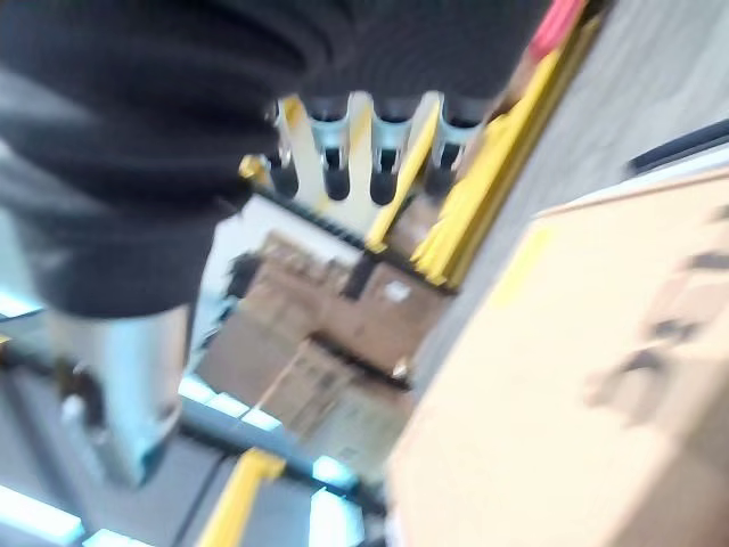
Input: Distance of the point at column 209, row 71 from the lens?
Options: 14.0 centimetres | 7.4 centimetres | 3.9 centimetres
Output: 7.4 centimetres
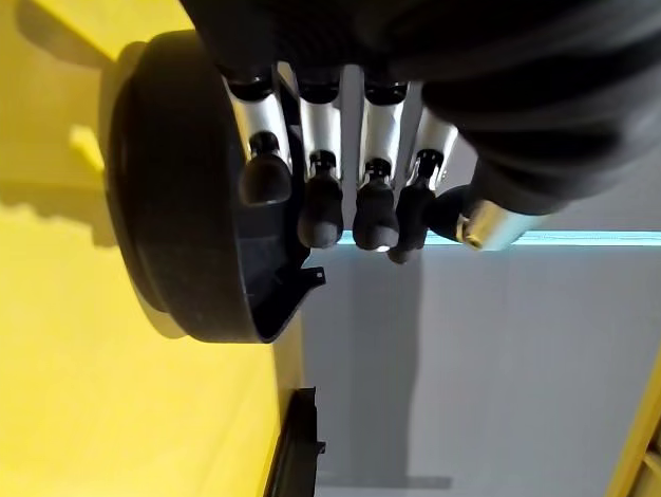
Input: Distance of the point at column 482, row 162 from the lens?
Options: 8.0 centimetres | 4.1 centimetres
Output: 8.0 centimetres
